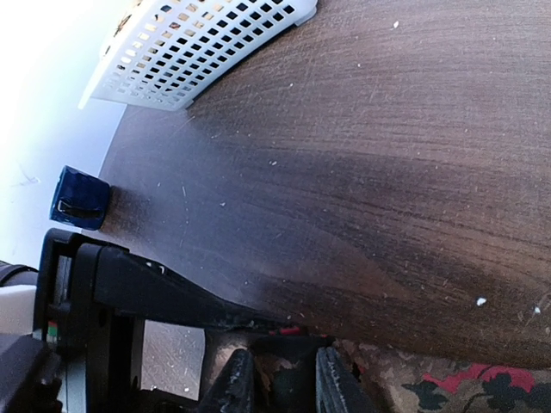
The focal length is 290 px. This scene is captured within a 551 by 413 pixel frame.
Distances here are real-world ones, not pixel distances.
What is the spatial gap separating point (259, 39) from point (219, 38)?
0.03m

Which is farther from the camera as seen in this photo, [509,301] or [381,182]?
[381,182]

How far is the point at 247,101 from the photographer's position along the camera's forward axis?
0.706ft

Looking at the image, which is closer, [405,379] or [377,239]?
[405,379]

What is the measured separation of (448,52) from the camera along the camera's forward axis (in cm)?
11.4

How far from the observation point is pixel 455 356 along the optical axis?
0.08 meters

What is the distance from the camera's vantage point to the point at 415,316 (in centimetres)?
9.6

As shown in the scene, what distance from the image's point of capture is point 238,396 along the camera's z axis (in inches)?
2.61

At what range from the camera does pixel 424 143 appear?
4.46 inches

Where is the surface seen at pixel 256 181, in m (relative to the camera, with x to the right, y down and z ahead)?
(-0.014, -0.014, 0.179)

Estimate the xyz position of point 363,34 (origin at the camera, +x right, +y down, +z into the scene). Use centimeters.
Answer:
(5.2, -10.5, 15.6)

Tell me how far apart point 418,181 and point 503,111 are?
4.9cm

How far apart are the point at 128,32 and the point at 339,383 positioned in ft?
0.73

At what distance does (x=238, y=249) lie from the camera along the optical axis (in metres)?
0.17

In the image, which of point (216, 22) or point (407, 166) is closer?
point (407, 166)

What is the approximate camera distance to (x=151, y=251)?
0.25 meters

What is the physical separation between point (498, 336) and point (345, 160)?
103 millimetres
